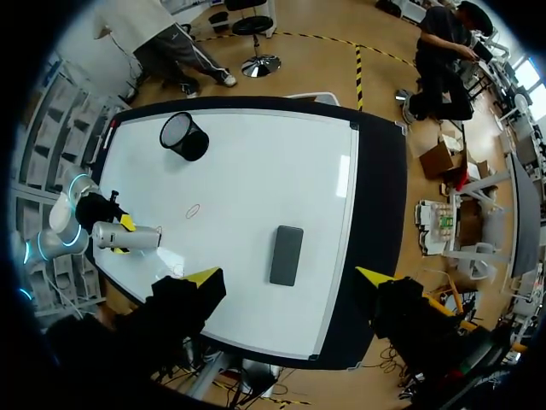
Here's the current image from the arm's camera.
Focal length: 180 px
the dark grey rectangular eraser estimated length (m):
0.11
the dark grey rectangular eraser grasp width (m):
0.05
